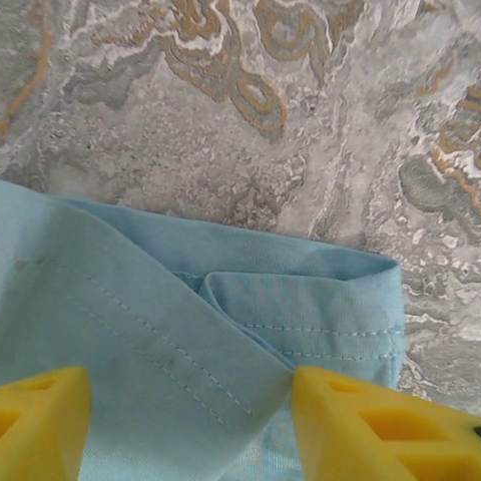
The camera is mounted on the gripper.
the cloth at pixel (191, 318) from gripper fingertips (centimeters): 1.7
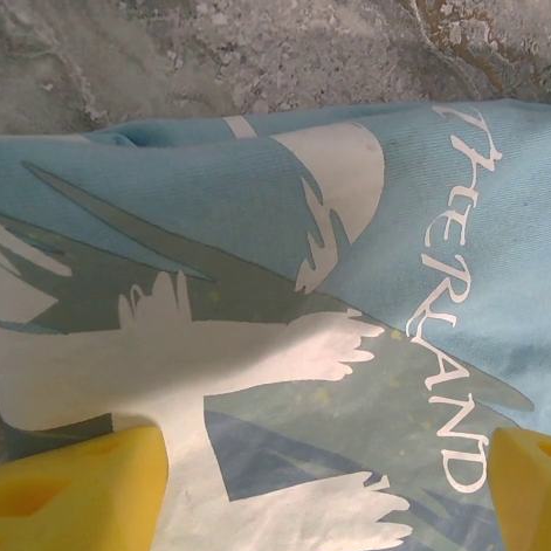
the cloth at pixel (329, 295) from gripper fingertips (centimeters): 3.2
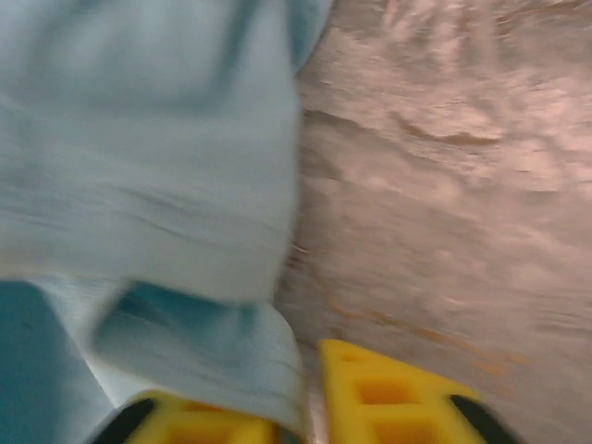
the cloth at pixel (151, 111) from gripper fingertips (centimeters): 13.0
